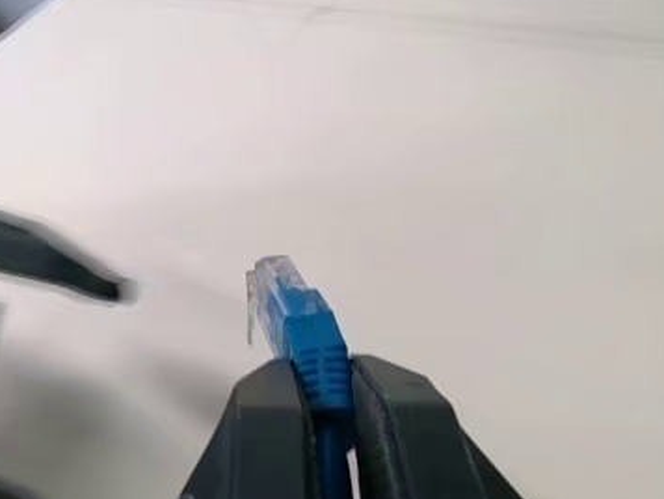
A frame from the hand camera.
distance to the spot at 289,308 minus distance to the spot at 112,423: -0.15 m
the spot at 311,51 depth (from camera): 0.40 m
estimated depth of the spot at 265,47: 0.43 m
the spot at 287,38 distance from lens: 0.42 m
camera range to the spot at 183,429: 0.24 m
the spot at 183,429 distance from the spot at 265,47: 0.26 m
